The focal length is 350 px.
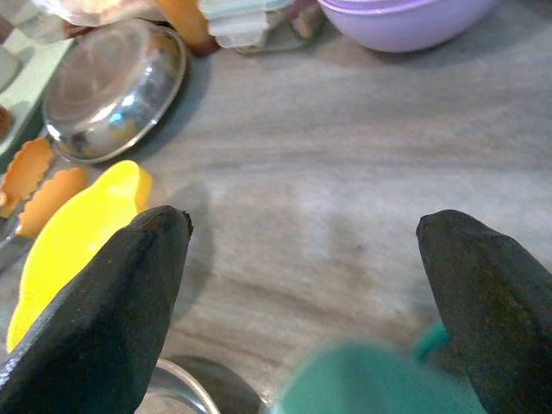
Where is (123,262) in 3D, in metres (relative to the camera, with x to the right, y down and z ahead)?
(-0.029, 0.011, 0.066)

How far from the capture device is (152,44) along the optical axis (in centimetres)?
33.4

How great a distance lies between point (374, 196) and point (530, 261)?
0.158 metres

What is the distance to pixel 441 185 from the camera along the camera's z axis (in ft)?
0.689

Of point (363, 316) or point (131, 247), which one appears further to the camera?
point (363, 316)

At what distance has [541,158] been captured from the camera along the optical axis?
0.193m

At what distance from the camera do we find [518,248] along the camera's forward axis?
2.83 inches

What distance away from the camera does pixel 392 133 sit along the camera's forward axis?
0.240 metres

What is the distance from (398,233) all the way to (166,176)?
0.211 metres

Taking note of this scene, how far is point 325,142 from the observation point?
26.1 centimetres

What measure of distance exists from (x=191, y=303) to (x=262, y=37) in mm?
219

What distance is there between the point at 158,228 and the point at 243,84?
0.278 m

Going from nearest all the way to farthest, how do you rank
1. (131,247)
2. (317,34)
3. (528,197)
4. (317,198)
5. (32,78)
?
(131,247) < (528,197) < (317,198) < (317,34) < (32,78)

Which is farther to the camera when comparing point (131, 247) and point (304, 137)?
point (304, 137)

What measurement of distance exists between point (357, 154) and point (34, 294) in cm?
25.6

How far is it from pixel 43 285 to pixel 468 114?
32.5 centimetres

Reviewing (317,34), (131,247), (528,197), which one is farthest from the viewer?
(317,34)

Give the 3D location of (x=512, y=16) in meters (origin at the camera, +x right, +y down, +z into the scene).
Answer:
(0.165, -0.131, 0.238)

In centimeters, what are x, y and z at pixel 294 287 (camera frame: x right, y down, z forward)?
(1.2, 5.2, 22.1)

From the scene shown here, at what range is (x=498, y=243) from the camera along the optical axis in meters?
0.073

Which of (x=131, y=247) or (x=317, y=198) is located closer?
(x=131, y=247)

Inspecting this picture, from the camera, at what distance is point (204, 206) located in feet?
0.928

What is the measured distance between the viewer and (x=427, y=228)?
9.5cm
